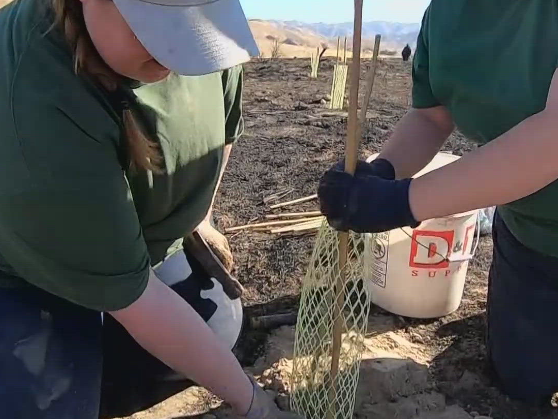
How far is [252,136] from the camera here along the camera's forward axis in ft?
14.1

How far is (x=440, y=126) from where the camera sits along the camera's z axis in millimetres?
1780

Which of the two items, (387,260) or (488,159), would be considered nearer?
(488,159)

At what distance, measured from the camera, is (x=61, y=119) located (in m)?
1.22

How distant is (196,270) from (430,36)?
0.94 m

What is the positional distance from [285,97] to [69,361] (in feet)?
14.5

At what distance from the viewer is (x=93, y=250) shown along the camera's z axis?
4.19 ft

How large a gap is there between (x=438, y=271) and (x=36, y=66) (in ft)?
4.50

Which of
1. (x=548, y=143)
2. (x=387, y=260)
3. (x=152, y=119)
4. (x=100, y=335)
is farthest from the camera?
(x=387, y=260)

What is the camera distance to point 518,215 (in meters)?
1.76

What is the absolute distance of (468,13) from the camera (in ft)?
4.88

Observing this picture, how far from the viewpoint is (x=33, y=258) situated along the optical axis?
131 centimetres

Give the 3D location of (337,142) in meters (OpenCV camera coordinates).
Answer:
(0.36, -0.41, 4.08)

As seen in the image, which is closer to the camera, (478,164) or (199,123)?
(478,164)

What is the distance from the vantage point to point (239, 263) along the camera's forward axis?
2611 millimetres

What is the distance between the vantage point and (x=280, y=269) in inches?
101

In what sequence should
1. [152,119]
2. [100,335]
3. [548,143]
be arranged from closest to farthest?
[548,143] → [152,119] → [100,335]

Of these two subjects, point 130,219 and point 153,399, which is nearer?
point 130,219

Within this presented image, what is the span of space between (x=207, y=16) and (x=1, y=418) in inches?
37.9

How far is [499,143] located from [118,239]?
0.72 meters

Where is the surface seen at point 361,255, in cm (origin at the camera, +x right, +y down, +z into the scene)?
(19, 11, 159)

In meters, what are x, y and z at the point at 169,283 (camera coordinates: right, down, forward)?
(-0.31, 0.21, 1.96)

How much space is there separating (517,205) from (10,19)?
48.0 inches
